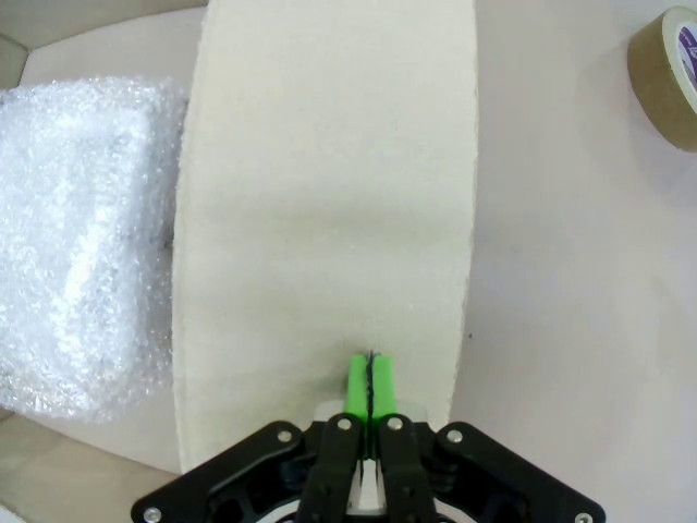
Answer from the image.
1. Estimate how far from the lens pixel 139,59 is. Give it in centimetres. Tell me briefly.
22.4 cm.
2. What is the true 3D distance from pixel 111,417 to pixel 161,416 in centimetres? Tell me briefly.
~4.6 cm
3. How far is pixel 506,418 from me, looking through this camera in centimetres? Tell me briefly.
23.4 cm or so.
4. How far is it from pixel 139,59 over to pixel 506,418 in centimetres? Tell me briefly.
Estimated: 36.1 cm.
5. Quick one: depth of pixel 570,187 in centimetres? Answer in a sentence.
It's about 22.1 cm away.
